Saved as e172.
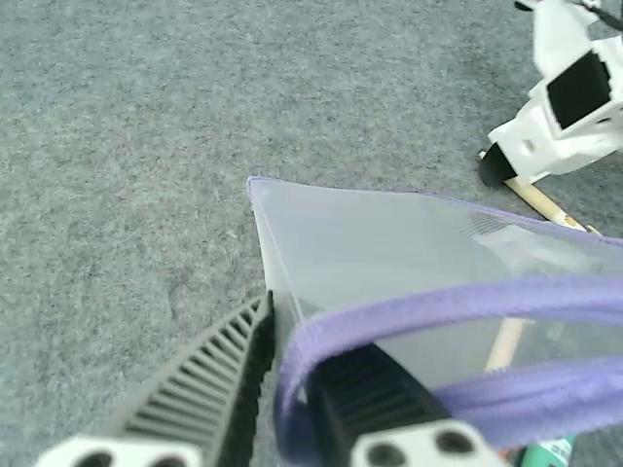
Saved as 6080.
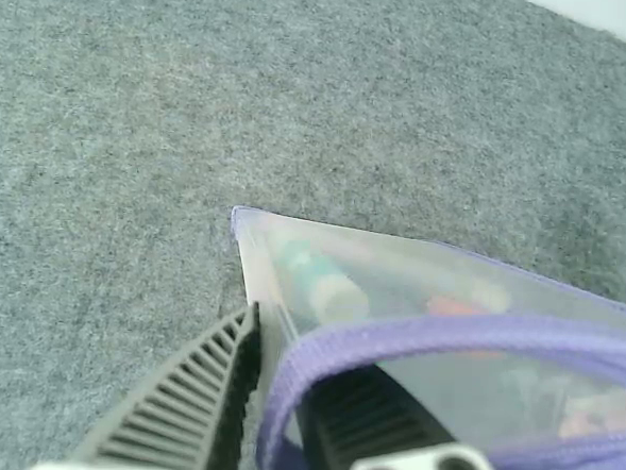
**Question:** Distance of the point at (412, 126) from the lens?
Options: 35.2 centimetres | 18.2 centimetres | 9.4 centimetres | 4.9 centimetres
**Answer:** 35.2 centimetres

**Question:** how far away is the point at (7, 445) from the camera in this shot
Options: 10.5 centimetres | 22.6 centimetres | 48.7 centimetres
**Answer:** 22.6 centimetres

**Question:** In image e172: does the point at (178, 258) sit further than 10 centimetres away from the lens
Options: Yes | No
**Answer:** Yes

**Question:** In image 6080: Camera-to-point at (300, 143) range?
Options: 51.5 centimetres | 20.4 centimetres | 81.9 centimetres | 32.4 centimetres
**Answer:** 32.4 centimetres

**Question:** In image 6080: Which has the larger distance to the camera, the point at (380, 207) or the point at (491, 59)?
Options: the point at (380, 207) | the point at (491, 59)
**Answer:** the point at (491, 59)

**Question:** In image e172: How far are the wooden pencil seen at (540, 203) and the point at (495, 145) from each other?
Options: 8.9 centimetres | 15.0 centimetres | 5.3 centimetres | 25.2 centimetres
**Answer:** 5.3 centimetres

